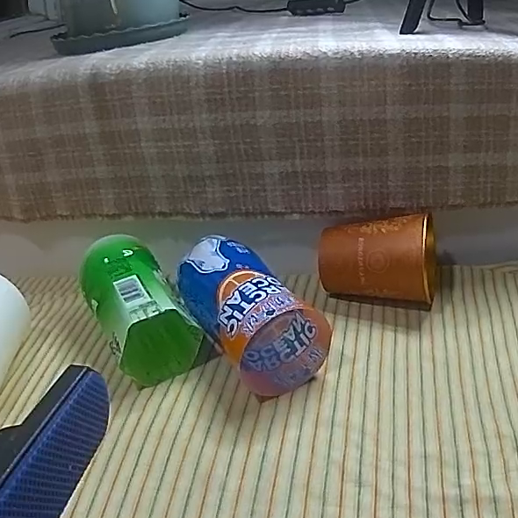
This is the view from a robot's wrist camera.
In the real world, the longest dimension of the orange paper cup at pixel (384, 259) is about 3.6 in.
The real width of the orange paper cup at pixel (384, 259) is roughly 2.4 in.
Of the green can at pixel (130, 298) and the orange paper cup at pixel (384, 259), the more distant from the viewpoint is the orange paper cup.
